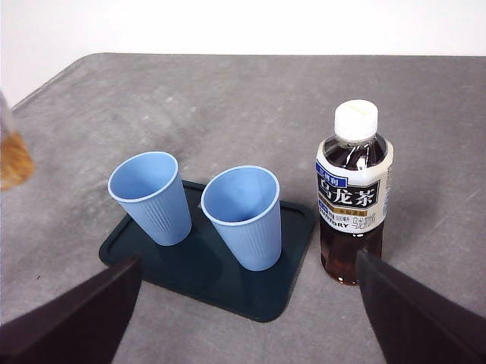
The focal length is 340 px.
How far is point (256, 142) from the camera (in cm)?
57.5
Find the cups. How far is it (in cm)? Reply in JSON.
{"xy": [150, 196], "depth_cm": 37.4}
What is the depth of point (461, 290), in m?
0.35
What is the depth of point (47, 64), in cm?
96.2
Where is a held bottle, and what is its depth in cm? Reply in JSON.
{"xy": [11, 155], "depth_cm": 33.2}
